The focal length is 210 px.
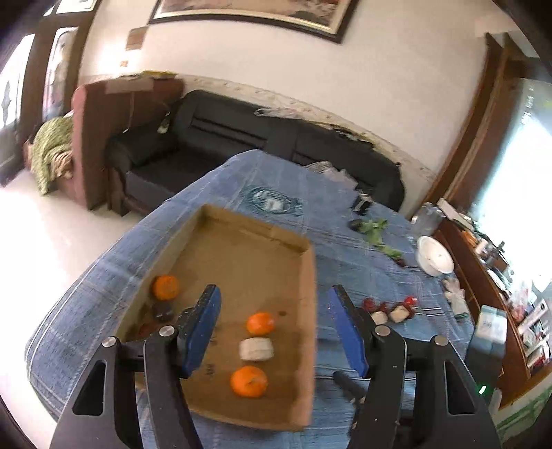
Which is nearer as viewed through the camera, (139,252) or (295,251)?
(139,252)

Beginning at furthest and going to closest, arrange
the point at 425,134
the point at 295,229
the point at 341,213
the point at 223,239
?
the point at 425,134 > the point at 341,213 > the point at 295,229 > the point at 223,239

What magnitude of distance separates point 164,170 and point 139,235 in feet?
3.455

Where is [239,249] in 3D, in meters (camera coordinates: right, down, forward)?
(-0.058, 0.028, 0.349)

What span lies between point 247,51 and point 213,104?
546 mm

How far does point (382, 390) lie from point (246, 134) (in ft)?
4.963

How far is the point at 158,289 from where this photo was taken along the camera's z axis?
0.219 m

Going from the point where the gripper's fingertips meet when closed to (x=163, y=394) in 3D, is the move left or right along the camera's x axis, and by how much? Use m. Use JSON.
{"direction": "left", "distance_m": 0.033}

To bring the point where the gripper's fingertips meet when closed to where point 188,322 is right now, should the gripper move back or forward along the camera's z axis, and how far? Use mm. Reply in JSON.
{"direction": "back", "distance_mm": 50}

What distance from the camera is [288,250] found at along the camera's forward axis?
1.259 ft

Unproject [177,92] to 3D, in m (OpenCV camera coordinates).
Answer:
(-0.802, -1.152, 1.337)

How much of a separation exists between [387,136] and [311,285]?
1592 mm

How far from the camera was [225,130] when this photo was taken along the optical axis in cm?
135.0

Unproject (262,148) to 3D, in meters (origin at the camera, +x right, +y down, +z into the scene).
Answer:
(-0.084, -0.570, 1.365)

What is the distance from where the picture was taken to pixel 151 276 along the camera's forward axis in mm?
221

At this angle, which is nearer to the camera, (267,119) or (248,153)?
(248,153)

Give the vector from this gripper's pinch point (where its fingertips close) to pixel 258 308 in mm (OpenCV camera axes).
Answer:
(-22, 68, 143)

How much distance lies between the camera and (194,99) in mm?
1316

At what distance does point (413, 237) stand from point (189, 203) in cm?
70.2

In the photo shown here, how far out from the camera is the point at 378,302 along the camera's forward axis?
0.362 metres

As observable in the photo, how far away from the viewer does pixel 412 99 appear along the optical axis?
3.813 feet

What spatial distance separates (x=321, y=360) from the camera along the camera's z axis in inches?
9.45

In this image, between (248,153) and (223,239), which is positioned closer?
(223,239)

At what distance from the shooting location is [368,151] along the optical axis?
1.340m

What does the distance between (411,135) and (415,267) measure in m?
1.380

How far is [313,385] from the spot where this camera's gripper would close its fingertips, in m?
0.138

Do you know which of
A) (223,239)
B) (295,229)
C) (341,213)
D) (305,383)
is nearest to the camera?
(305,383)
